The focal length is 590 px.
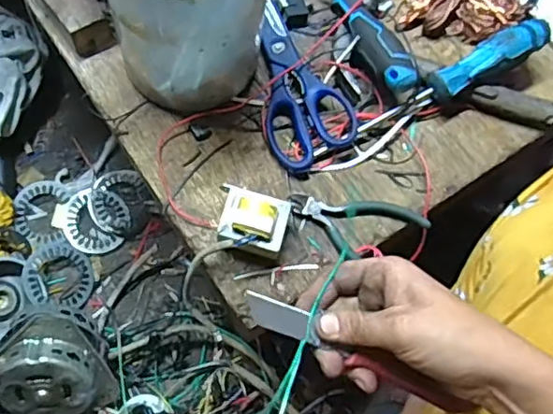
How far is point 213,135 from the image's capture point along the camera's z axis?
525 mm

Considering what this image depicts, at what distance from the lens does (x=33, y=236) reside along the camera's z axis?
2.595 ft

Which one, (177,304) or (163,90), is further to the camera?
(177,304)

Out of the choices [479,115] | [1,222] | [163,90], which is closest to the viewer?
[163,90]

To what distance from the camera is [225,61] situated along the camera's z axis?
18.91 inches

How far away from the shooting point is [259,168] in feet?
1.710

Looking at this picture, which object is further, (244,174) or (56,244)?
(56,244)

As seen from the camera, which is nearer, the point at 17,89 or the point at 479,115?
the point at 479,115

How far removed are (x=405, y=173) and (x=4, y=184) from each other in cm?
56.4

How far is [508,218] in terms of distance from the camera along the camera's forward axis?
0.491 meters

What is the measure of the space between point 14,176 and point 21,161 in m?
0.025

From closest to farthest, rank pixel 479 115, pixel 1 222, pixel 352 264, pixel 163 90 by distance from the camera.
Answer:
pixel 352 264
pixel 163 90
pixel 479 115
pixel 1 222

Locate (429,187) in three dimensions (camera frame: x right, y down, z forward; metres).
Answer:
(0.128, -0.018, 0.527)

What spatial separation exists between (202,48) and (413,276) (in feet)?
0.749

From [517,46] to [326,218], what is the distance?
0.731 ft

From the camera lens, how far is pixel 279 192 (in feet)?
1.687

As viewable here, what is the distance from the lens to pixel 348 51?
1.755 ft

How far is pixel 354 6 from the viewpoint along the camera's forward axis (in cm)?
53.2

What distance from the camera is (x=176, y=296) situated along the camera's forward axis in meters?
0.795

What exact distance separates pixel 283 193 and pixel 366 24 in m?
0.165

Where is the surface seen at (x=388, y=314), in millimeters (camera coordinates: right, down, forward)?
(65, 63, 368)

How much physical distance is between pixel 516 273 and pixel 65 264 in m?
0.575

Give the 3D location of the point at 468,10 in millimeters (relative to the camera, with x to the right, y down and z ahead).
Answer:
(179, -188, 579)
